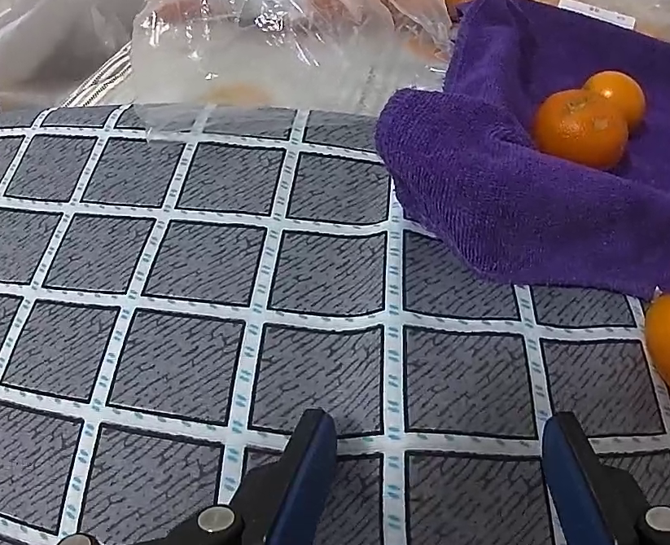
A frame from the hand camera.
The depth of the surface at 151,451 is 12 cm.
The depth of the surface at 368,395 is 13 cm.
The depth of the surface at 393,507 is 11 cm.
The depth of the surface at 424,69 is 25 cm.
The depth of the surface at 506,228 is 14 cm.
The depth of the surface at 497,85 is 18 cm.
